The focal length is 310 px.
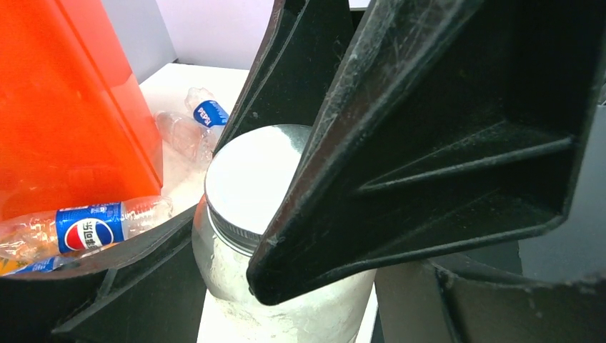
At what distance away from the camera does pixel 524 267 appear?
0.37 metres

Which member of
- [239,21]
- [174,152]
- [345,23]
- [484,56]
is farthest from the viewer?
[239,21]

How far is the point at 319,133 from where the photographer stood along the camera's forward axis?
0.07 metres

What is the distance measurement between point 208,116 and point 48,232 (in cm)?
30.9

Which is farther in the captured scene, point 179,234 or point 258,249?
point 179,234

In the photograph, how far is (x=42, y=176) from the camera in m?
0.39

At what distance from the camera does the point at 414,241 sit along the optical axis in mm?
79

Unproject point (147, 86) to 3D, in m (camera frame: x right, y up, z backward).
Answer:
(-0.400, 0.230, -0.799)

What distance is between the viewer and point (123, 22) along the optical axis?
0.75 meters

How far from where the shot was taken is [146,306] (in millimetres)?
67

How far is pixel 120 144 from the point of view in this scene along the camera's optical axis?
16.31 inches

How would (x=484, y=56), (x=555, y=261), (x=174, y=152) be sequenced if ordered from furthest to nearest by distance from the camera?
(x=174, y=152), (x=555, y=261), (x=484, y=56)

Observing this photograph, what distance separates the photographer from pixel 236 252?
0.09 m

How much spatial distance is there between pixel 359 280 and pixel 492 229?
0.138ft

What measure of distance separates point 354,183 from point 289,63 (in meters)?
0.08

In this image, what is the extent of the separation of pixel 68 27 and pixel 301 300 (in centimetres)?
38.5

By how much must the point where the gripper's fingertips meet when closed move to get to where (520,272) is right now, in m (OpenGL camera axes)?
(0.269, -0.100, -0.219)

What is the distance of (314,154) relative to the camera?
0.07 meters

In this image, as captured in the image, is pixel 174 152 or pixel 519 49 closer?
pixel 519 49

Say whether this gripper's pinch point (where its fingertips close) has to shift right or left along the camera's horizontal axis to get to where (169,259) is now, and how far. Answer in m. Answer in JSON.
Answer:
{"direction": "left", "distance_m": 0.031}

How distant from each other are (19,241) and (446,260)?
1.594 feet

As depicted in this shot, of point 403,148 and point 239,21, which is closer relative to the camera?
point 403,148

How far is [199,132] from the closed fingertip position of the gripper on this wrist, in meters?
0.44

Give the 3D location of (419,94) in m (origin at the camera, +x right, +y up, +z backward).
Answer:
(0.023, 0.016, -0.060)

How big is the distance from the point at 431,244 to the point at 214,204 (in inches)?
2.37

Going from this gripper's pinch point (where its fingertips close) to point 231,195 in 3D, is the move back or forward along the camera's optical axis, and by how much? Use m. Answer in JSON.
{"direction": "back", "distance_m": 0.057}

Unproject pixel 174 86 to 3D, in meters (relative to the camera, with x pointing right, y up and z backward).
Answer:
(-0.324, 0.225, -0.783)
